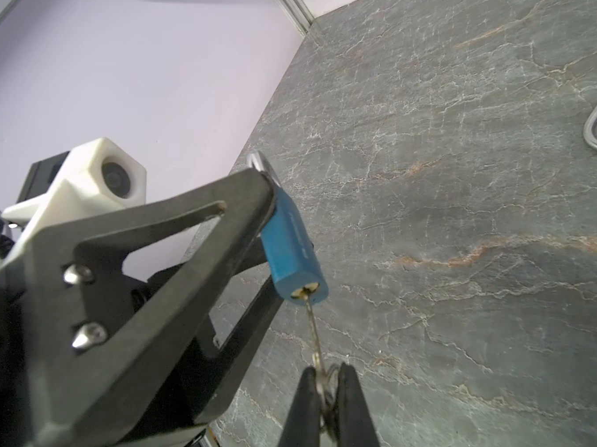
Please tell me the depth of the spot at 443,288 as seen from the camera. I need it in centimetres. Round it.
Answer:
24 centimetres
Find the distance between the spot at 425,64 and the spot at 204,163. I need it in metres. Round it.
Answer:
0.45 metres
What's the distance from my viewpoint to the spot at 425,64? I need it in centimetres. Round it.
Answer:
37 centimetres
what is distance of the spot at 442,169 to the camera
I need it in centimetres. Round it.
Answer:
29 centimetres
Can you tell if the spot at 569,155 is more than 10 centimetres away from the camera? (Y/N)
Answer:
Y
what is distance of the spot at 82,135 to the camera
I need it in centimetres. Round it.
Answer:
52 centimetres
